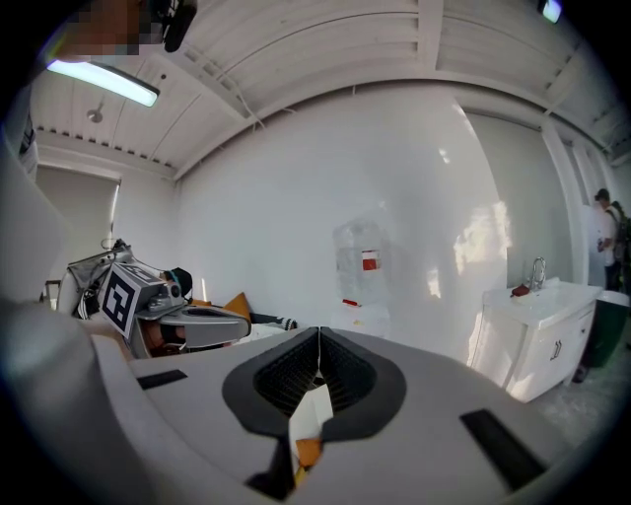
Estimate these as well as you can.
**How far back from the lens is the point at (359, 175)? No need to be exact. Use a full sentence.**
The point at (359, 175) lies at roughly 100 centimetres from the camera.

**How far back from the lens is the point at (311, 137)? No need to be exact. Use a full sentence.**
The point at (311, 137) lies at roughly 114 centimetres from the camera.

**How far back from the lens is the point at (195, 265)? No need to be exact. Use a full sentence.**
The point at (195, 265) lies at roughly 164 centimetres from the camera.

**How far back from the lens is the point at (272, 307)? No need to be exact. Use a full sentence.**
The point at (272, 307) lies at roughly 121 centimetres from the camera.

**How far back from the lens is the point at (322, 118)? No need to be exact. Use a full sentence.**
The point at (322, 118) lies at roughly 110 centimetres from the camera.

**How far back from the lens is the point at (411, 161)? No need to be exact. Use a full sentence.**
The point at (411, 161) lies at roughly 88 centimetres from the camera.

